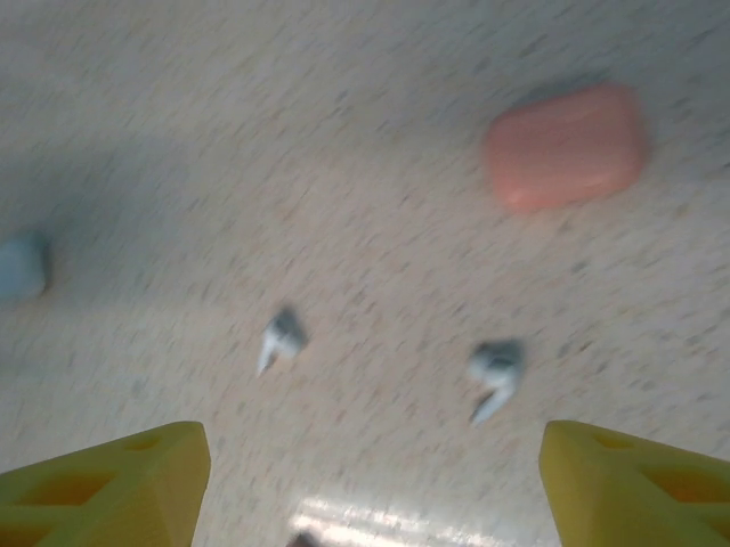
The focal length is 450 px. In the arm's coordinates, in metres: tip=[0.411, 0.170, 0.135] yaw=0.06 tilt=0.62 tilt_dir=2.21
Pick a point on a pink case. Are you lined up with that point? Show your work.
Pink case: pixel (565, 146)
Going straight down, the gripper lands at: (467, 365)
Error right in the image ≈ 0.043 m
Error up in the image ≈ 0.091 m
Image right, in the arm's axes = (cos(yaw), sin(yaw)) = (cos(0.06), sin(0.06)) = (0.998, 0.060)
Image up, in the arm's axes = (-sin(yaw), cos(yaw)) = (-0.060, 0.998)
Move = error right * image right + error up * image up = 0.043 * (0.998, 0.060) + 0.091 * (-0.060, 0.998) = (0.037, 0.093) m
New position = tip + move = (0.411, 0.170) + (0.037, 0.093) = (0.448, 0.263) m
Distance to move = sqrt(0.037^2 + 0.093^2) = 0.100 m
Lined up (within 0.02 m)? 0.100 >= 0.02, so no
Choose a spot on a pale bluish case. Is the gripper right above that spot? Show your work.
Pale bluish case: pixel (21, 266)
Going straight down, the gripper lands at: (467, 365)
Error right in the image ≈ -0.298 m
Error up in the image ≈ 0.055 m
Image right, in the arm's axes = (cos(yaw), sin(yaw)) = (cos(0.06), sin(0.06)) = (0.998, 0.060)
Image up, in the arm's axes = (-sin(yaw), cos(yaw)) = (-0.060, 0.998)
Move = error right * image right + error up * image up = -0.298 * (0.998, 0.060) + 0.055 * (-0.060, 0.998) = (-0.301, 0.037) m
New position = tip + move = (0.411, 0.170) + (-0.301, 0.037) = (0.110, 0.207) m
Distance to move = sqrt((-0.301)^2 + 0.037^2) = 0.303 m
Lined up (within 0.02 m)? 0.303 >= 0.02, so no
